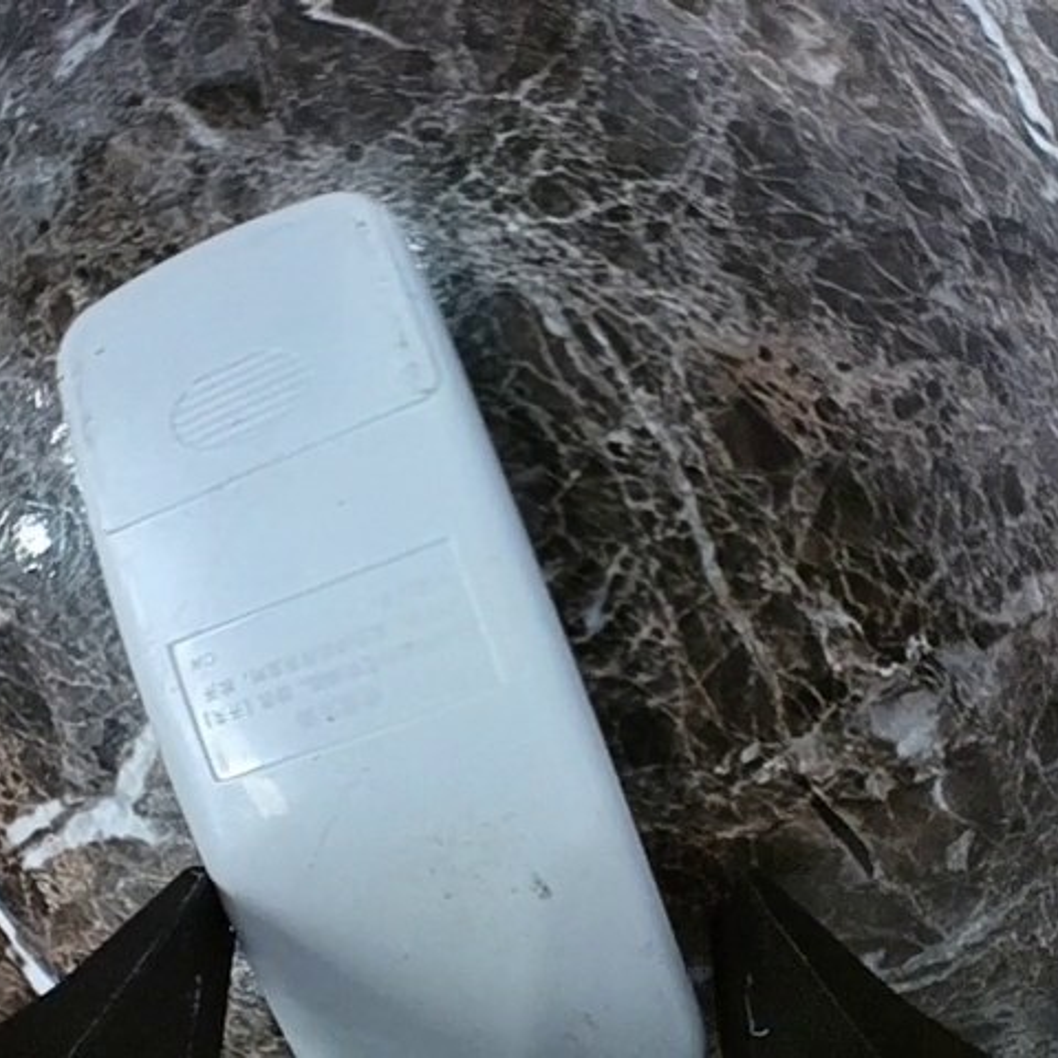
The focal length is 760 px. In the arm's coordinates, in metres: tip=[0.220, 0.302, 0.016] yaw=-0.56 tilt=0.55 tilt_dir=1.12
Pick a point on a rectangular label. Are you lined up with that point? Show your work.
Rectangular label: pixel (329, 666)
Going straight down, the gripper lands at: (475, 914)
Gap right in the picture: about -0.016 m
Gap up in the picture: about 0.035 m
Picture right, in the arm's axes = (cos(yaw), sin(yaw)) = (cos(-0.56), sin(-0.56)) = (0.847, -0.531)
Picture up, in the arm's axes = (-sin(yaw), cos(yaw)) = (0.531, 0.847)
Move = gap right * picture right + gap up * picture up = -0.016 * (0.847, -0.531) + 0.035 * (0.531, 0.847) = (0.005, 0.038) m
Target = tip + move = (0.220, 0.302) + (0.005, 0.038) = (0.225, 0.340) m
Length of the move = sqrt(0.005^2 + 0.038^2) = 0.038 m
Lined up (within 0.02 m)? 0.038 >= 0.02, so no
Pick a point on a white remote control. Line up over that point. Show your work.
White remote control: pixel (389, 761)
Going straight down, the gripper lands at: (475, 914)
Gap right in the picture: about -0.009 m
Gap up in the picture: about 0.024 m
Picture right, in the arm's axes = (cos(yaw), sin(yaw)) = (cos(-0.56), sin(-0.56)) = (0.847, -0.531)
Picture up, in the arm's axes = (-sin(yaw), cos(yaw)) = (0.531, 0.847)
Move = gap right * picture right + gap up * picture up = -0.009 * (0.847, -0.531) + 0.024 * (0.531, 0.847) = (0.005, 0.025) m
Target = tip + move = (0.220, 0.302) + (0.005, 0.025) = (0.225, 0.327) m
Length of the move = sqrt(0.005^2 + 0.025^2) = 0.025 m
Lined up before the move (within 0.02 m)? 0.025 >= 0.02, so no
